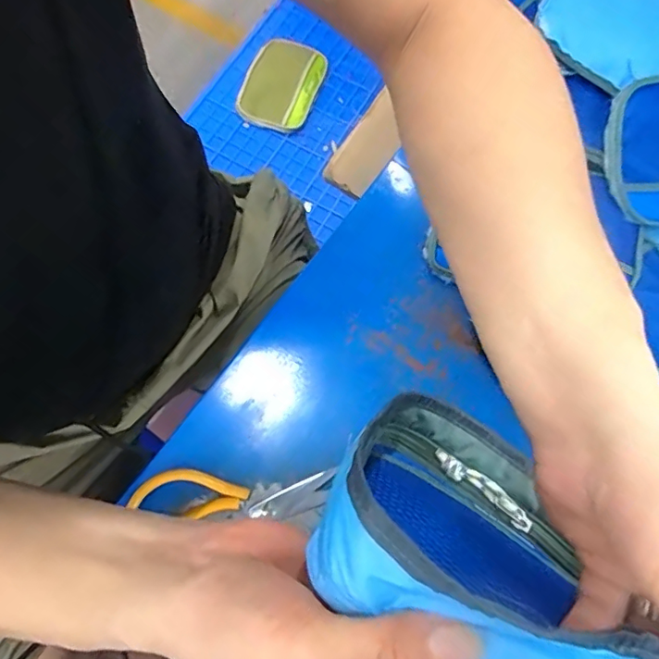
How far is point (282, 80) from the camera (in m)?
1.004
